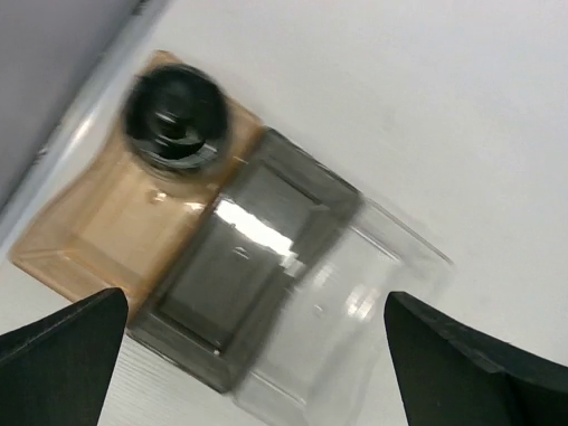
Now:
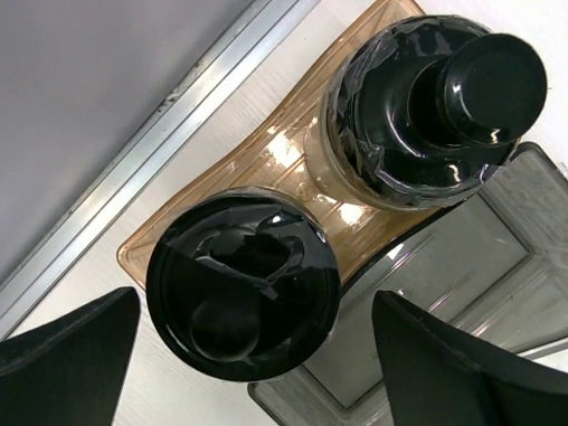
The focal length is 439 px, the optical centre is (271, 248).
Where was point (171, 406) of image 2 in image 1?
hidden
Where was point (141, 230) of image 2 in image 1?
[27, 236]
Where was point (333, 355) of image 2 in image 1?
[203, 313]
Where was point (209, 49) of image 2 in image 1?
[64, 111]
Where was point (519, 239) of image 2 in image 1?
[313, 199]
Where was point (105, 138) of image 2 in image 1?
out of view
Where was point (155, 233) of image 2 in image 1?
[37, 238]
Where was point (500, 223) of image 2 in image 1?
[296, 190]
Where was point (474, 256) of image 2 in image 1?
[285, 217]
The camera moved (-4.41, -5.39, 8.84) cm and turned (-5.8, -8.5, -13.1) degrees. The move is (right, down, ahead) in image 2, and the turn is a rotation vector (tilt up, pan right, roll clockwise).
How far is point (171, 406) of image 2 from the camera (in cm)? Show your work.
Match in image 1: hidden, so can't triangulate
Depth ≈ 26.1 cm
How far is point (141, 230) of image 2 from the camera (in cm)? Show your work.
Match in image 1: (27, 236)
Lens distortion: small
Corrected for the turn = (27, 236) rotated by (5.8, 8.5, 13.1) degrees = (116, 149)
Disparity in y = 149 − 230 = -81 px
Pixels from centre = 149 − 248 = -99 px
Depth = (focal length × move down − pixels from centre × move ahead) ÷ disparity = (439 × (-5.39) − (-99) × 8.84) ÷ (-81) = (-2366.21 − (-875.16)) ÷ (-81) = -1491.05 ÷ (-81) = 18.4 cm
